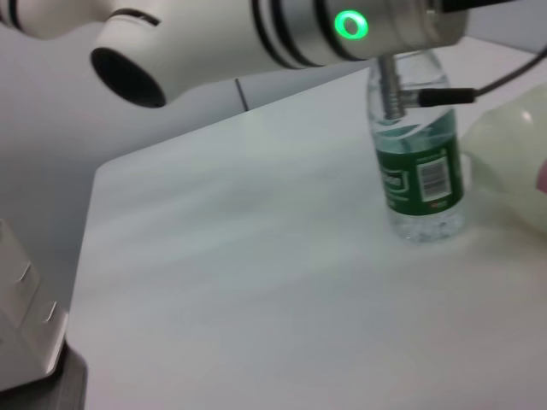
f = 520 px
depth at point 194,159 = 675 millimetres.
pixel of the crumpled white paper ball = Not found.
